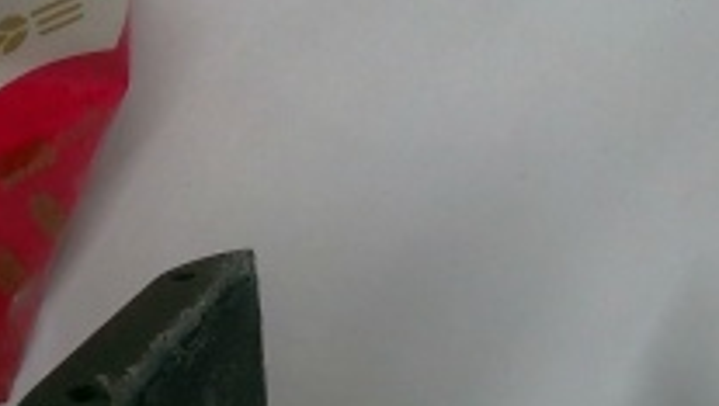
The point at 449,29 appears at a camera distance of 18.3 cm.
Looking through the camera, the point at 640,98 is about 16.8 cm away.
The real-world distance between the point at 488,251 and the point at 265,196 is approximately 4.5 cm.
